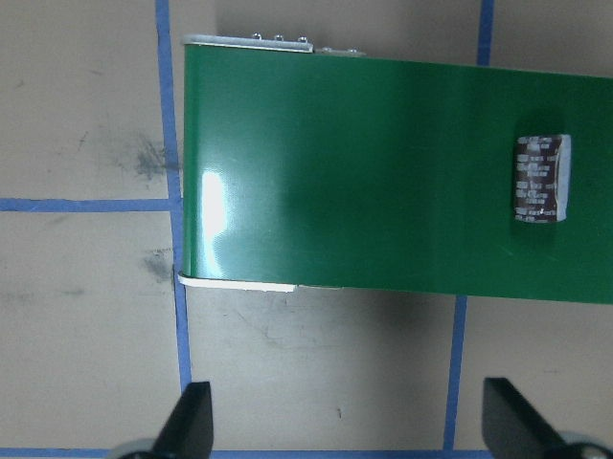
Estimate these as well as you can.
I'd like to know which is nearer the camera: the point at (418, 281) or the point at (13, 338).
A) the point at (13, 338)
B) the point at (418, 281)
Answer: B)
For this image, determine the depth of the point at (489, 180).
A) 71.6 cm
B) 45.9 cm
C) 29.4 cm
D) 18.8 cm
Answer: C)
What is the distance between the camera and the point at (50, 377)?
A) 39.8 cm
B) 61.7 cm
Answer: A)
